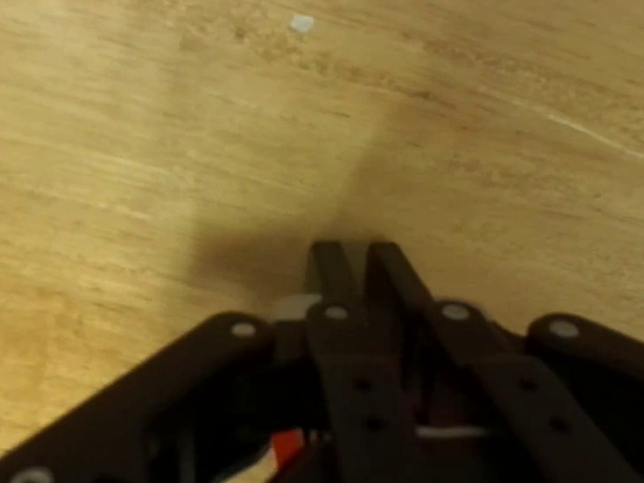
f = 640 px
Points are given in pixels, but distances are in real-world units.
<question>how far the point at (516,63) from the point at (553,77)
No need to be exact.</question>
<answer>approximately 1 centimetre</answer>
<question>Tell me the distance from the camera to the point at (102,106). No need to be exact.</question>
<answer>approximately 15 centimetres</answer>
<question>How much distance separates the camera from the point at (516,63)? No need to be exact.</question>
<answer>approximately 15 centimetres</answer>
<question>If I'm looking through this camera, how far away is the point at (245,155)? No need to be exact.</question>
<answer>approximately 16 centimetres</answer>
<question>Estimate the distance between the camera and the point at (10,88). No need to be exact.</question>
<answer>approximately 15 centimetres</answer>
